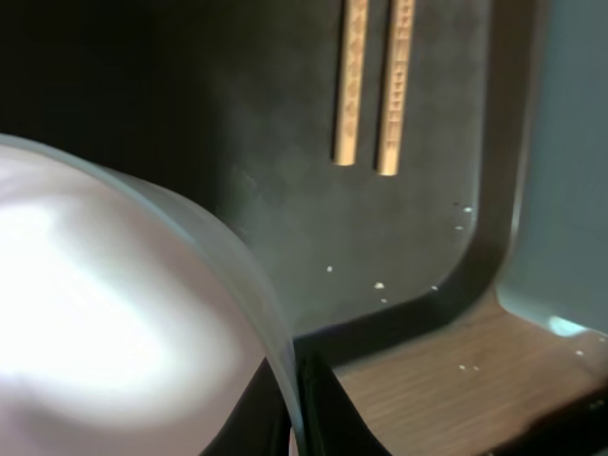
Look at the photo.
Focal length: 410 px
real distance point (571, 151) to point (237, 208) (centimetres) = 13.9
point (332, 408)/point (376, 152) closer to camera = point (332, 408)
point (571, 151) z-depth (centimetres) = 17.3
distance from camera to point (568, 298) (centimetres) = 18.7
line length point (34, 295) to point (433, 184) (centimetres) = 15.8
point (34, 295) range from camera (centimetres) = 12.2
more remote of point (433, 184) and point (237, 208) = point (433, 184)
